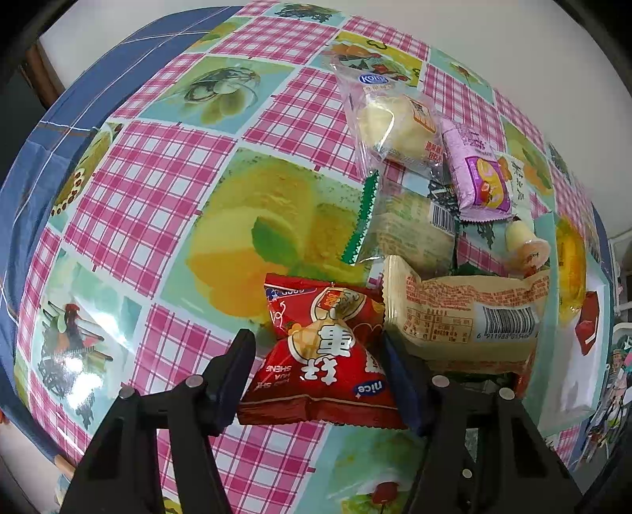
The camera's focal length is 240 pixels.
Query: Which of the beige packet at pixel (466, 312) or the checked tablecloth at pixel (158, 190) is the shorter distance from the camera?
Result: The beige packet
Query: Give the depth of point (149, 403) relative to the camera. Report lengths in inches.
Result: Approx. 2.4 inches
Query: The purple packet at pixel (476, 174) — depth? Report lengths in inches.
Result: Approx. 5.6 inches
Query: Tell me which of the red peanut packet at pixel (324, 356) and point (357, 137) is more distant from the lens.
Result: Point (357, 137)
Query: Tell me the distance between the purple packet at pixel (476, 174) and point (190, 360). Report lengths in inches.
Result: Approx. 9.1 inches
Query: How far is point (395, 463) located from the checked tablecloth at pixel (158, 190)? Report lengths in inches.
Result: Approx. 9.9 inches
